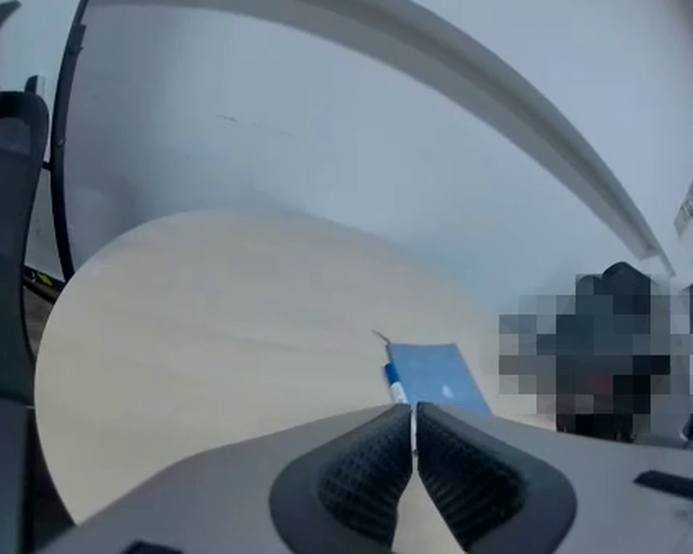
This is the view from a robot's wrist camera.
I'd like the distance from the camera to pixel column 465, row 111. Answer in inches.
about 30 in
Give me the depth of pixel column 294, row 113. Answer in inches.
about 31 in
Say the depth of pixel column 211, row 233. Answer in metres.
about 0.61 m
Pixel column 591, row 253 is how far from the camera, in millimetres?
about 1059 mm
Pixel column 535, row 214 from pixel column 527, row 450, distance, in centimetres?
about 129 cm
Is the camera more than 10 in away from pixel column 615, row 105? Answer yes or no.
yes
